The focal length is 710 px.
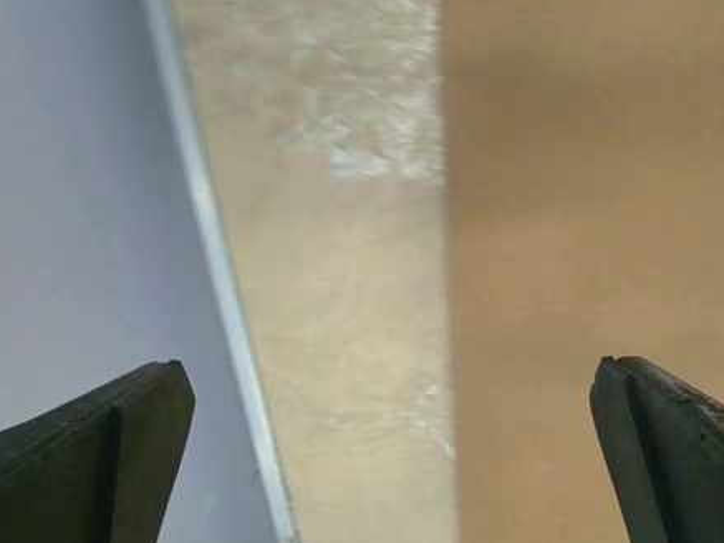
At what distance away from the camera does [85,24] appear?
28.1 centimetres

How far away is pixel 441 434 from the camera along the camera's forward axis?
27.1cm

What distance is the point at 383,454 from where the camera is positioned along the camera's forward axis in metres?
0.283

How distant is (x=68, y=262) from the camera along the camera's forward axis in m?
0.278

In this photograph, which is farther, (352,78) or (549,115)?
(352,78)

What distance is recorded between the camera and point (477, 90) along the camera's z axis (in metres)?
0.230

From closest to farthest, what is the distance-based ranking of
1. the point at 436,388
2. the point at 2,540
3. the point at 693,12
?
the point at 2,540 → the point at 693,12 → the point at 436,388

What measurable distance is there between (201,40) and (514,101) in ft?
0.385

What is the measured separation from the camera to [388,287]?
0.262 m

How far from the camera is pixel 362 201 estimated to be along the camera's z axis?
0.842 ft

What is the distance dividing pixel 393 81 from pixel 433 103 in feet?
0.052

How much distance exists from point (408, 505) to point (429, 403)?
4.7cm

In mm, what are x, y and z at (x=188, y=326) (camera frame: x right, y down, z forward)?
(-72, 23, 309)

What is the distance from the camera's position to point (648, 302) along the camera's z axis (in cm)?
22.8

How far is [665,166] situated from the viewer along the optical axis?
21.4cm

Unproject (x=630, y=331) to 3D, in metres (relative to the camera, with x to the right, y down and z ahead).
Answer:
(0.091, 0.020, 0.233)

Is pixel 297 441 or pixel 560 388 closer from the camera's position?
pixel 560 388

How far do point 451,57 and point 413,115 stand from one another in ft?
0.076

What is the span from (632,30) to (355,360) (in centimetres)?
15.3

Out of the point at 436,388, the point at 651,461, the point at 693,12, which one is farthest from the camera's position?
the point at 436,388

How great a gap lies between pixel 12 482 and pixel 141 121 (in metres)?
0.215

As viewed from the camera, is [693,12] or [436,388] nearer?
[693,12]

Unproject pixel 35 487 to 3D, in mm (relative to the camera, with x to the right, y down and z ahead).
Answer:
(-42, 28, 97)
